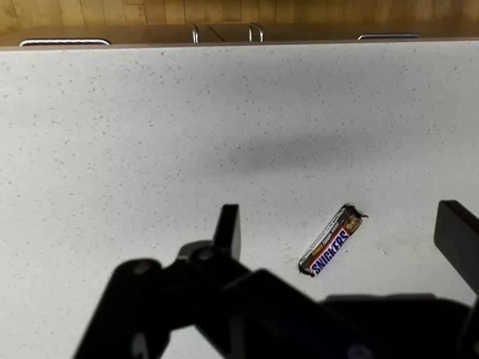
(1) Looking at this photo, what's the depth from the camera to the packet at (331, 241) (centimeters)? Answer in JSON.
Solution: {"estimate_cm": 49.6}
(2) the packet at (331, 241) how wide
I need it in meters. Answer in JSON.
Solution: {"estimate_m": 0.033}
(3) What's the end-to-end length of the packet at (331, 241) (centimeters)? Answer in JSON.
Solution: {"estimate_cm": 12.0}
